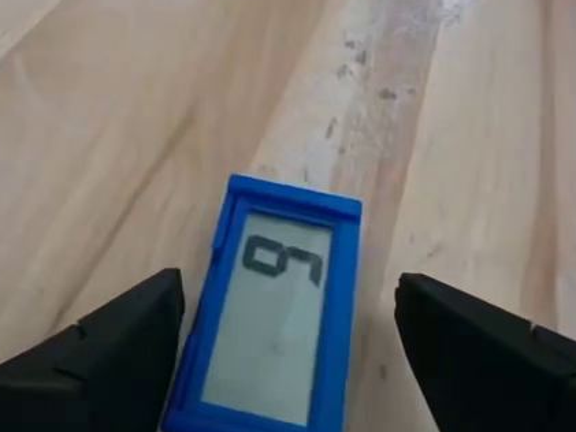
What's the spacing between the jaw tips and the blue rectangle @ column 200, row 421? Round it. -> I estimate 4 centimeters.
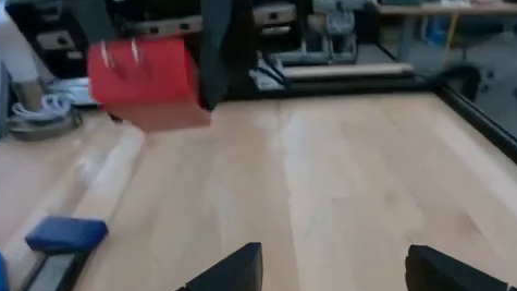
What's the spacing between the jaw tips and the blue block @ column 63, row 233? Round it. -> I estimate 32 centimeters.
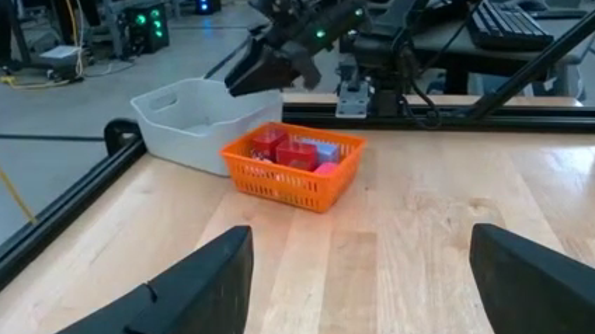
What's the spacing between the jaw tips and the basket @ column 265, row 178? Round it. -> I estimate 43 centimeters.
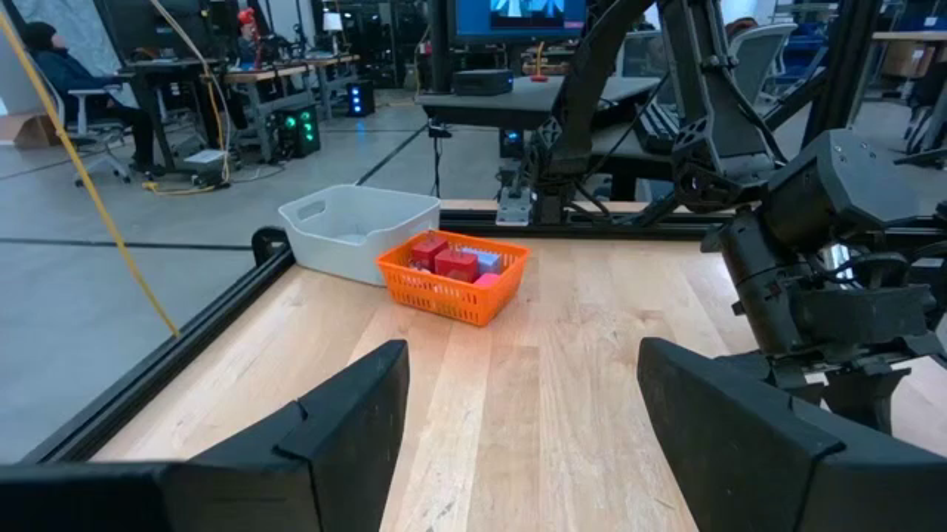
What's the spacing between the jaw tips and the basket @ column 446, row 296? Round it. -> I estimate 41 centimeters.
